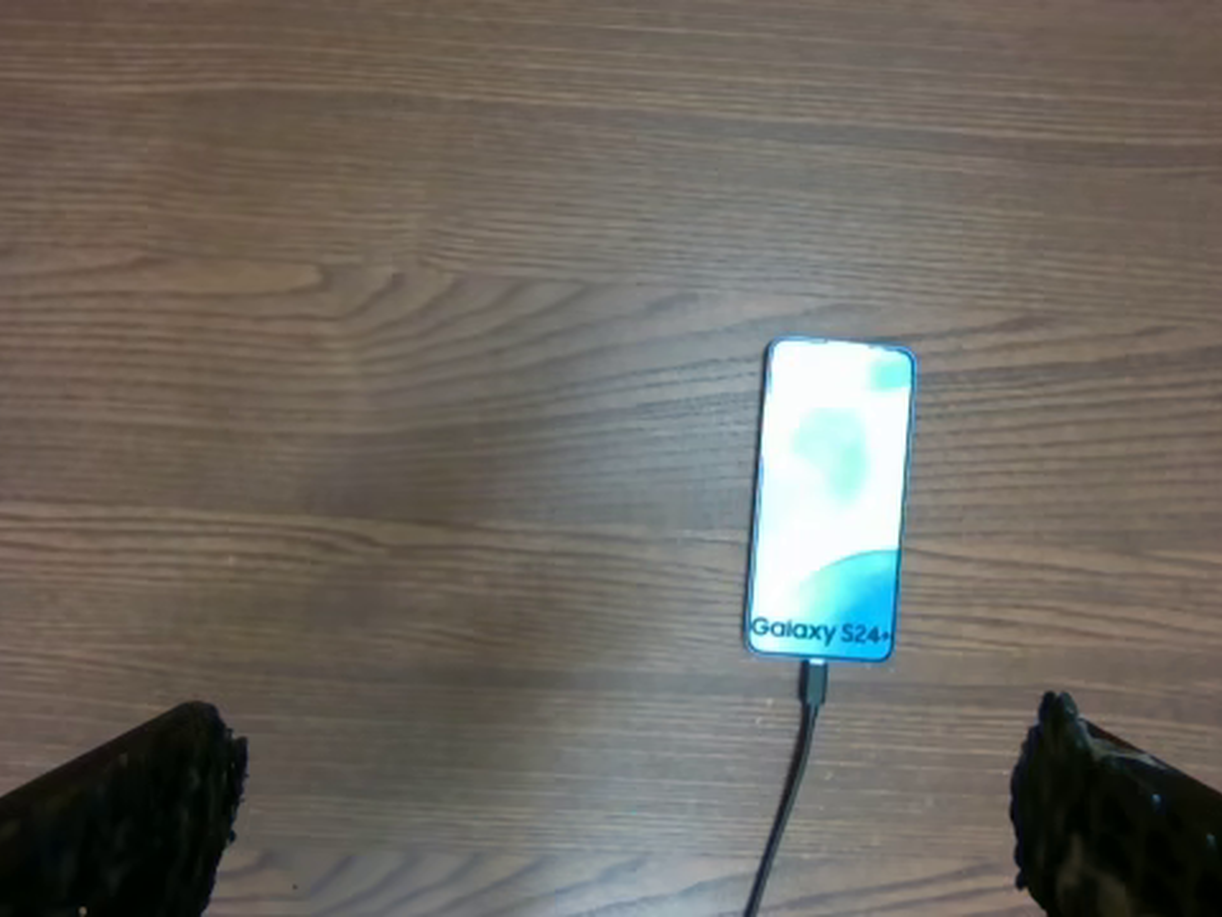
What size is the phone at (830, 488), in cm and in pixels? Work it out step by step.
Actual size ~ 15.8 cm
Opposite edges: (817, 659), (843, 342)
Size in the image = sqrt((843 - 817)**2 + (659 - 342)**2) = 318 px
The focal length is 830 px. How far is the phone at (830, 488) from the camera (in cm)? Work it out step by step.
Distance = focal length * actual size / size in the image = 830 * 15.8 / 318 = 41.2 cm
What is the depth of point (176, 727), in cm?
8.6
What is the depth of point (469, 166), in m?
0.412
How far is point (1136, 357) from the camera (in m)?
0.435
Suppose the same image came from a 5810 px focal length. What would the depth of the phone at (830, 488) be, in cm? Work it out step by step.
Distance = focal length * actual size / size in the image = 5810 * 15.8 / 318 = 288.7 cm
